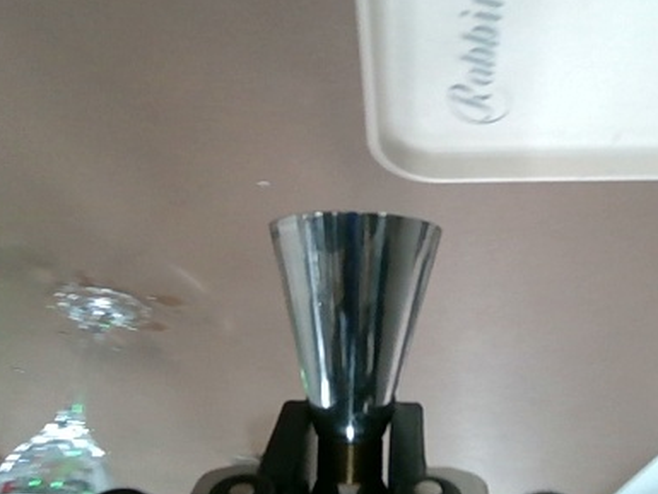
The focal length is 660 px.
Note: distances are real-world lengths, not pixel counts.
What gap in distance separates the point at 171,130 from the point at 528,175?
17.4cm

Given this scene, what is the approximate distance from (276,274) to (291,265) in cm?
30.4

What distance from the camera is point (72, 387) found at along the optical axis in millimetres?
688

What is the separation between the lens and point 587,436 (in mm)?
787

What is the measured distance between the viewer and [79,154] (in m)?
0.345

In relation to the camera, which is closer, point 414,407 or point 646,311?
point 414,407

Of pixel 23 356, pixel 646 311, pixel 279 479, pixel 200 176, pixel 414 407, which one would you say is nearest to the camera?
pixel 279 479

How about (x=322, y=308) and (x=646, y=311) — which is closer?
(x=322, y=308)

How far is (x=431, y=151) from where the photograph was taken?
316 mm

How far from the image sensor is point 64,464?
43.8 centimetres

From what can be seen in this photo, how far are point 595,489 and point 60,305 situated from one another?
3.082ft

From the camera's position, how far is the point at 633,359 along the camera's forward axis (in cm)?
55.5

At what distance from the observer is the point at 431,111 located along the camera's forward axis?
293 millimetres

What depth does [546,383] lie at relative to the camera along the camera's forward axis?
0.620m

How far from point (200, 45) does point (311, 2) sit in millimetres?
52

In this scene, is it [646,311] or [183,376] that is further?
[183,376]

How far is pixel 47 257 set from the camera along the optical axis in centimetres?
44.4

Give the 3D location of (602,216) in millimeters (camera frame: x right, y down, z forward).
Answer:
(156, -17, 363)

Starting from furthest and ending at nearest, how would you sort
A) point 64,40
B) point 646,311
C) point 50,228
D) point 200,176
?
point 646,311
point 50,228
point 200,176
point 64,40

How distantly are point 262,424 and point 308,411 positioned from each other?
66.1 centimetres

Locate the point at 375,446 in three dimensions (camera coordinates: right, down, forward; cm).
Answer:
(1.1, 4.4, 14.9)

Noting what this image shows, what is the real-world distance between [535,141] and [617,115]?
3.9 cm

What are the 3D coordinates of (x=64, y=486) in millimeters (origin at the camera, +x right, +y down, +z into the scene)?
(-159, 145, 424)
